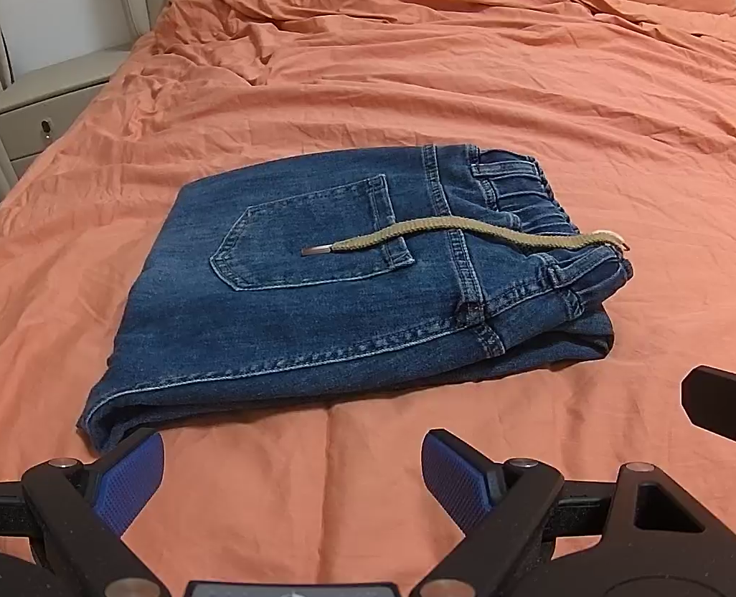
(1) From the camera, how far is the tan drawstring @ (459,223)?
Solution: Close to 36 centimetres.
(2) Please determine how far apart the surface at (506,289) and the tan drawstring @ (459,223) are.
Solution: approx 7 centimetres
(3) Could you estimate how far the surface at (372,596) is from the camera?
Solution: It's roughly 6 centimetres from the lens.
